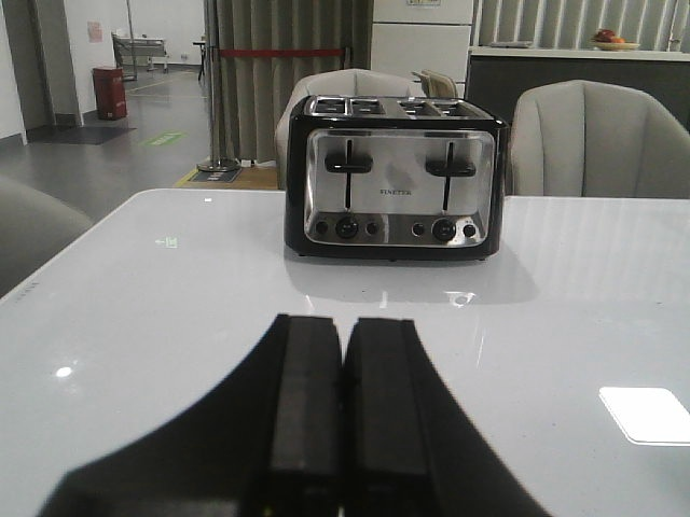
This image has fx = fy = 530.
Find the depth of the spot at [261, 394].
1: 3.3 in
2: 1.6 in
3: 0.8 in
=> 1: 3.3 in
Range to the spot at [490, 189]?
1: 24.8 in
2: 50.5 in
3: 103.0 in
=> 1: 24.8 in
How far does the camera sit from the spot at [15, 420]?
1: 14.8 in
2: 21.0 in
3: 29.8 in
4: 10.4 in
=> 1: 14.8 in
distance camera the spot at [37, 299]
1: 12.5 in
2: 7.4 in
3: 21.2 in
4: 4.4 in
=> 3: 21.2 in
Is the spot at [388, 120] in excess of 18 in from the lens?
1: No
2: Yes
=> 2: Yes
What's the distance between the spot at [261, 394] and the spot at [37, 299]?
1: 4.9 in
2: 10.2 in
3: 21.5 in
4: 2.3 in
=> 3: 21.5 in
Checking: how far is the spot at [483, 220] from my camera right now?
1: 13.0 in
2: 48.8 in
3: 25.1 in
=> 3: 25.1 in
